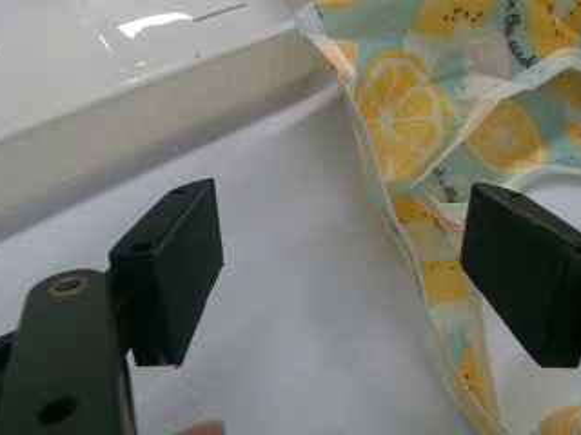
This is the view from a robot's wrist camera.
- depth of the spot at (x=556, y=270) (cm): 7.1
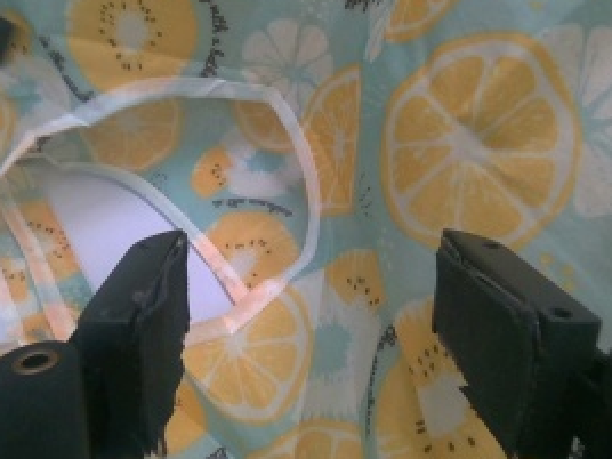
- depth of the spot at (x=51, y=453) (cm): 4.8
